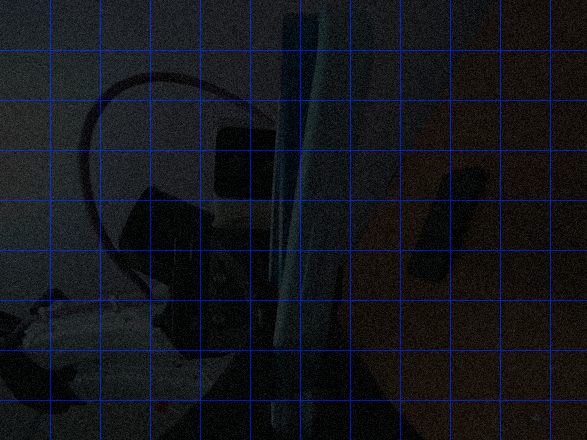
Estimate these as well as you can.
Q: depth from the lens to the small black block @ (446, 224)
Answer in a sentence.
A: The camera depth at the small black block @ (446, 224) is 427 mm.
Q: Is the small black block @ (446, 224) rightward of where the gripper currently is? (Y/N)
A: Y
